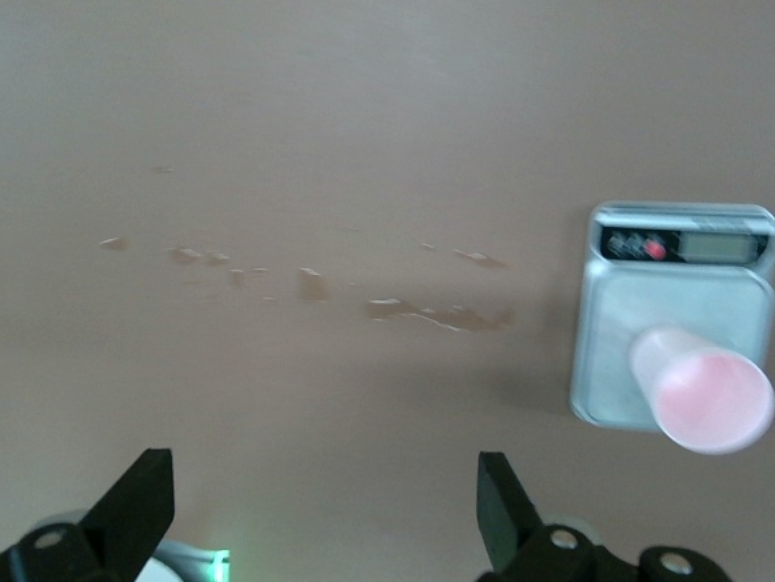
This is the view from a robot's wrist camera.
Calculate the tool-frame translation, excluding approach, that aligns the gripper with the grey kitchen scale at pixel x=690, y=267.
You'd move 28.7 centimeters to the right and 3.8 centimeters up.
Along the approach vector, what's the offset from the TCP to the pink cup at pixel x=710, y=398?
18.3 centimeters more.
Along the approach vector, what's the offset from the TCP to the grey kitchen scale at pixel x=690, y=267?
27.2 centimeters more.
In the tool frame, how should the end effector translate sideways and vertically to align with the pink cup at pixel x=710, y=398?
Aligning the claw with the pink cup at pixel x=710, y=398 in the gripper's own frame takes 24.9 centimeters to the right and 4.3 centimeters down.
